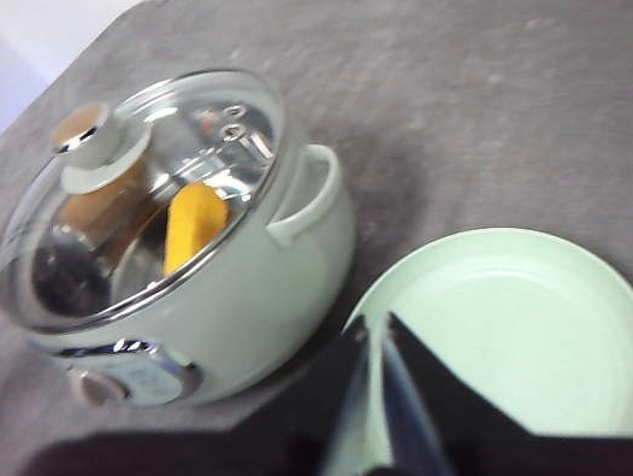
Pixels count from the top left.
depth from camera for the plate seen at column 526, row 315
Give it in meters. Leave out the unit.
0.360
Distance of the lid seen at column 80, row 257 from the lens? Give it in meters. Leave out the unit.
0.425
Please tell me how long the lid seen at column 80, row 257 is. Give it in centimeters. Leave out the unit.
23.0
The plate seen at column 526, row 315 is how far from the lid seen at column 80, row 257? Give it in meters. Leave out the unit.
0.339
